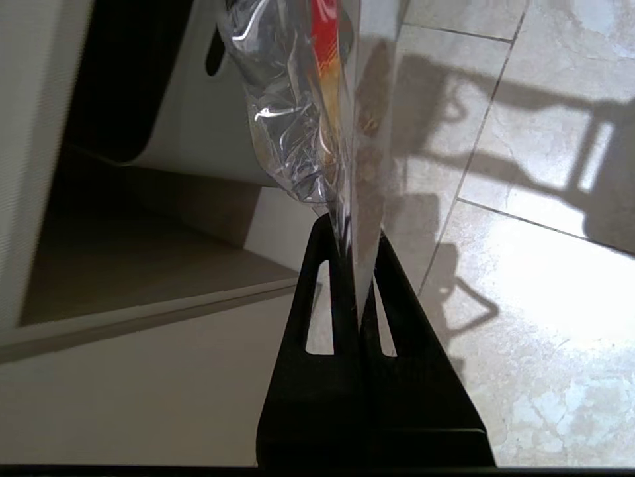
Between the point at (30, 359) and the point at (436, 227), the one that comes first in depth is the point at (30, 359).
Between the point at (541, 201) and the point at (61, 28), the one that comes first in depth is the point at (61, 28).
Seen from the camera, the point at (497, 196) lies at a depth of 20.5 in.
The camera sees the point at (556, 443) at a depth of 19.5 in.
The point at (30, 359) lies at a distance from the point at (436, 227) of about 17.6 in.
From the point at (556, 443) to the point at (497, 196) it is 11.5 in.
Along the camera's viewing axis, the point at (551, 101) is 19.6 in out.
